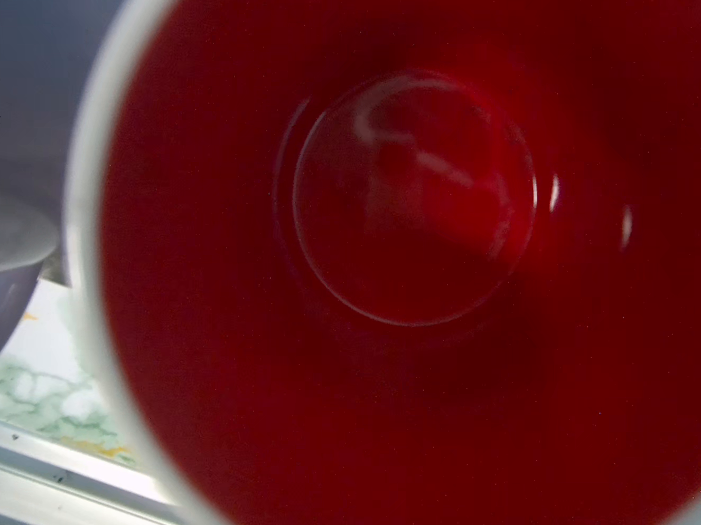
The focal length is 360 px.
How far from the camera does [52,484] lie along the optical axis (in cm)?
16.3

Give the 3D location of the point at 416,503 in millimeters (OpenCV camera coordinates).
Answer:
(13, 42, 69)

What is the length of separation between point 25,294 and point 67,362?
0.154 feet

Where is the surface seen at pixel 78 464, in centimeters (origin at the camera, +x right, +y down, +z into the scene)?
(-10.7, 7.4, 15.9)

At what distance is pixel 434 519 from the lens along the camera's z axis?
6.7cm

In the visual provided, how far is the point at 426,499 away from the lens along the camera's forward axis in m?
0.070

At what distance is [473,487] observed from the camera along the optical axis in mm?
71

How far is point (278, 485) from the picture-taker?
0.066 metres

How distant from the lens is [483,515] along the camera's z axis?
66 millimetres

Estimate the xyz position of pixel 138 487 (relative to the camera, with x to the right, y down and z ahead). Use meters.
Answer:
(-0.084, 0.084, 0.159)

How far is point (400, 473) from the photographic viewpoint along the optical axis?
2.98 inches

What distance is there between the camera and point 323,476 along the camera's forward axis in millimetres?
71

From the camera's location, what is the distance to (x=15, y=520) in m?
0.169
